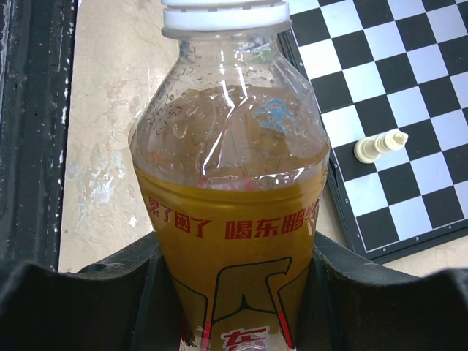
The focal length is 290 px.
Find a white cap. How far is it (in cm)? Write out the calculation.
Pixel: (184, 14)
Edge pixels: (164, 15), (289, 15)
Apparent span = 289 - 164 = 125 px
Physical span ≈ 2.8 cm
Depth = focal length · physical span / apparent span = 290 · 2.8 / 125 = 6.5 cm
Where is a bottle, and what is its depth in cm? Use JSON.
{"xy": [229, 145], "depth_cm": 6.5}
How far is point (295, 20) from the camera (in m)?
0.29
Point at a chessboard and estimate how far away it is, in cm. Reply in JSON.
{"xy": [384, 62], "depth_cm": 29.1}
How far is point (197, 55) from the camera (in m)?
0.07
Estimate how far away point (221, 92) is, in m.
0.07
